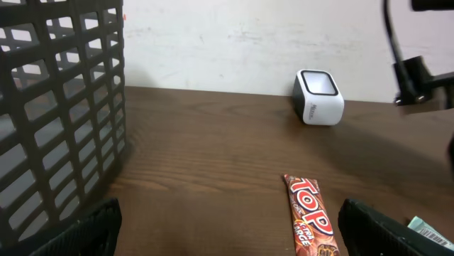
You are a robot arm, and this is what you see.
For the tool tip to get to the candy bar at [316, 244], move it 0.10 m right, 0.15 m down and 0.10 m forward.
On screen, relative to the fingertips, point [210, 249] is lower.
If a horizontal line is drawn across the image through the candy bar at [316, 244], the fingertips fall above it.
